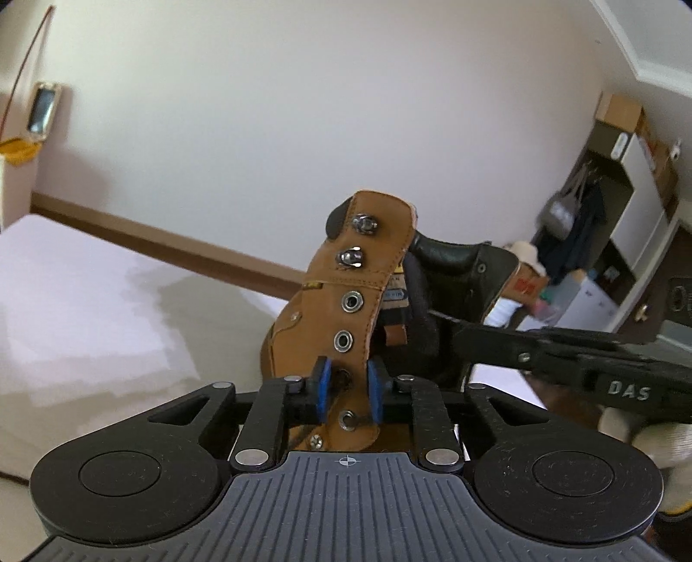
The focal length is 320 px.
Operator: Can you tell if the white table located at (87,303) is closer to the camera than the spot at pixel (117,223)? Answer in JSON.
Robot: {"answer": true}
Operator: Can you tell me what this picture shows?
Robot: A black gripper with blue-tipped fingers is at a tan leather boot by a white surface, with shelves and boxes in the background.
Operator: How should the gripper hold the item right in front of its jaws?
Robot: Firmly, without tearing the eyelets
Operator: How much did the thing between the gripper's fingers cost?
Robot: I can't tell its price from a photo.
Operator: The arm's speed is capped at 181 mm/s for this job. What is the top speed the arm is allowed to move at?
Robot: The arm may move at up to 181 mm/s.
